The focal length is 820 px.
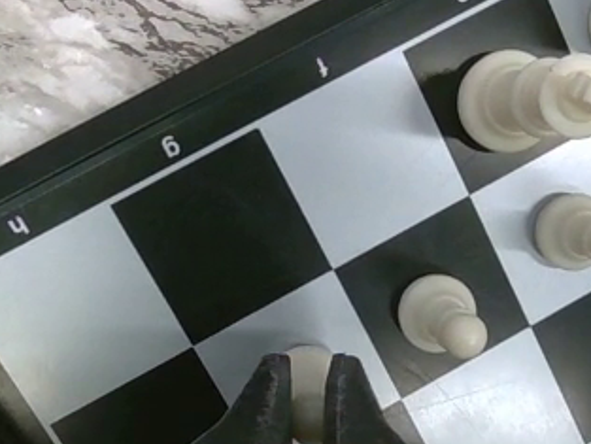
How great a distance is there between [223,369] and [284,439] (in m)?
0.06

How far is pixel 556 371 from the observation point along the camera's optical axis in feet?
0.57

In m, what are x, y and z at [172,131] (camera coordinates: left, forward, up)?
(0.023, 0.157, 0.017)

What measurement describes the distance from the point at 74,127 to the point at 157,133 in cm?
1.5

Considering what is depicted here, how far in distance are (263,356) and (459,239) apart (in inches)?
1.87

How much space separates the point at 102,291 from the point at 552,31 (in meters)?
0.10

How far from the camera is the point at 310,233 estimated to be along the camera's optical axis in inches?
6.38

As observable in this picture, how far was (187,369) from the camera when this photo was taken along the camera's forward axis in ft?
0.53

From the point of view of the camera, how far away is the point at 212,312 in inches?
6.36

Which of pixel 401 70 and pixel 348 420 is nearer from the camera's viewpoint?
pixel 348 420

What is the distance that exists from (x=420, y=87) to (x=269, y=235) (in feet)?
0.14

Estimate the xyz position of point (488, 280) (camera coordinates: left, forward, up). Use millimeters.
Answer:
(-40, 168, -12)

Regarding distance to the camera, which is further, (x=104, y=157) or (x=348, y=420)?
(x=104, y=157)

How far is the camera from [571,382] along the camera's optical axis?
17.3 centimetres

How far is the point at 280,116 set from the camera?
15.9 centimetres

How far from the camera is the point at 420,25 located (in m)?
0.16

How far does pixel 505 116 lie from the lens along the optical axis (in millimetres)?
152

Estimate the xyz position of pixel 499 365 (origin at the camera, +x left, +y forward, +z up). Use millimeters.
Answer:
(-44, 171, -31)

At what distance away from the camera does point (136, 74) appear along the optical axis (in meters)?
0.17

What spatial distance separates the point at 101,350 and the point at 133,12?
6.8 centimetres

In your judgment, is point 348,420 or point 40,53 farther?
point 40,53
